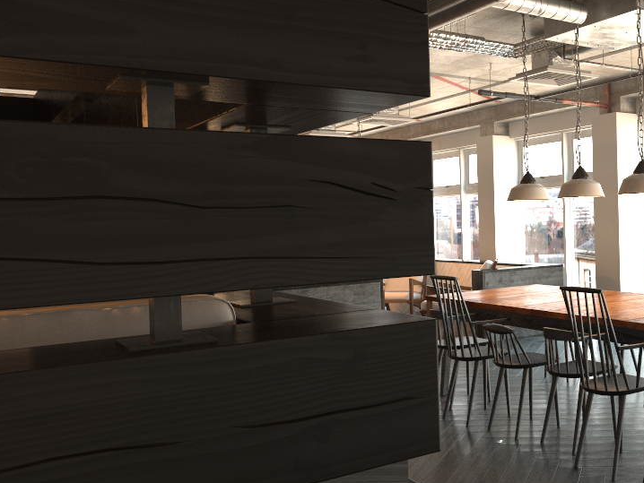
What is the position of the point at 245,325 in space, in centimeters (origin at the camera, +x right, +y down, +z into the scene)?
(-15, 18, 177)

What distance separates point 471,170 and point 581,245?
3.14 m

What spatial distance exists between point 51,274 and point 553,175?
385 inches

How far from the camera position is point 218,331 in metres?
1.72

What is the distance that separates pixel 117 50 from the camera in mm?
1438

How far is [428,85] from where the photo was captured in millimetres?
1640

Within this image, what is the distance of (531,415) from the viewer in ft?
16.7

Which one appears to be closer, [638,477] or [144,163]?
[144,163]

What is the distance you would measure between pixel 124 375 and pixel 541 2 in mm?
4334

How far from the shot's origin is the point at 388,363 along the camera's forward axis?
1.61 metres

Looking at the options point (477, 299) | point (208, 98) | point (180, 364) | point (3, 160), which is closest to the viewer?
point (3, 160)

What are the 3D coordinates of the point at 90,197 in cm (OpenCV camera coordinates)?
(-35, -7, 143)

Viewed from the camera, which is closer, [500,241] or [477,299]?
[477,299]

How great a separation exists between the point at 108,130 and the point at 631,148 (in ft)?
26.6

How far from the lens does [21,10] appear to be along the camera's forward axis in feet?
4.57

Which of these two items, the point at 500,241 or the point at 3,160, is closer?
the point at 3,160

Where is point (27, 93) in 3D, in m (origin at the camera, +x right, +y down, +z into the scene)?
(-2.59, -1.41, 8.52)

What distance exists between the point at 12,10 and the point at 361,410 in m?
0.90

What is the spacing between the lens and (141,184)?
4.77 ft

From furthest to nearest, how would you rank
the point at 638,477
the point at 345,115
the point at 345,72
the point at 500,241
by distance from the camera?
the point at 500,241
the point at 638,477
the point at 345,115
the point at 345,72

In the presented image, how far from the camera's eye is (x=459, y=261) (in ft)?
35.1

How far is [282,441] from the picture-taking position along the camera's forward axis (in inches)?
60.6

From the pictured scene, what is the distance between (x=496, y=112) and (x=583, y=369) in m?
7.21
